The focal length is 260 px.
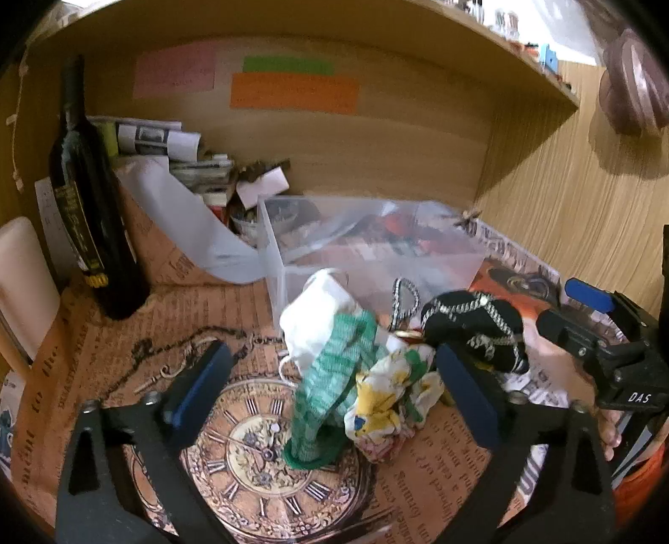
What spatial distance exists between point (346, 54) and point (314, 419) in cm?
47.2

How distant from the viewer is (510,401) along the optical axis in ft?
0.20

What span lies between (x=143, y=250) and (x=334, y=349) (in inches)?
9.73

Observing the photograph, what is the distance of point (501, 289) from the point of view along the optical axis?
345 mm

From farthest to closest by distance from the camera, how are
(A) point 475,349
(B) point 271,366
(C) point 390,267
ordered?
(C) point 390,267 > (B) point 271,366 > (A) point 475,349

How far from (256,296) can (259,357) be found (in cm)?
8.3

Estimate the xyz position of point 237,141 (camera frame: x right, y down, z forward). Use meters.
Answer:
(-0.157, -0.210, 0.361)

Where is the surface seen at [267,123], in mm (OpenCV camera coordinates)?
(-108, -236, 357)

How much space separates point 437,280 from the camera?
0.896 ft

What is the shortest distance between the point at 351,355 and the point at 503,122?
1.849ft

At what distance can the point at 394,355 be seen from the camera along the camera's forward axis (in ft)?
0.52

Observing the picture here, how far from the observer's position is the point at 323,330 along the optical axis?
17.4 cm

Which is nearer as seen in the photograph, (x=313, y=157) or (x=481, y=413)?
(x=481, y=413)

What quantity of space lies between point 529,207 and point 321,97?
1.395ft

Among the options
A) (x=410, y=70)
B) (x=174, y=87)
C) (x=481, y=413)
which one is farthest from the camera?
(x=410, y=70)

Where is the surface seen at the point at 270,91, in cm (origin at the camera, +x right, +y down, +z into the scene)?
(-10.0, -28.2, 32.7)

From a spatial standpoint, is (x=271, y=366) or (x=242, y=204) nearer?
(x=271, y=366)

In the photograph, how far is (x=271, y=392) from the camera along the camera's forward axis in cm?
18.3

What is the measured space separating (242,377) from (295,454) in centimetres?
8.4

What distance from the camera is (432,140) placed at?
43.5 centimetres

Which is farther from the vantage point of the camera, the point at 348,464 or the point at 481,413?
the point at 348,464

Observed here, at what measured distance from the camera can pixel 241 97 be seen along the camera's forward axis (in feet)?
1.05

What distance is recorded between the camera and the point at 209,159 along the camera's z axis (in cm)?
31.0
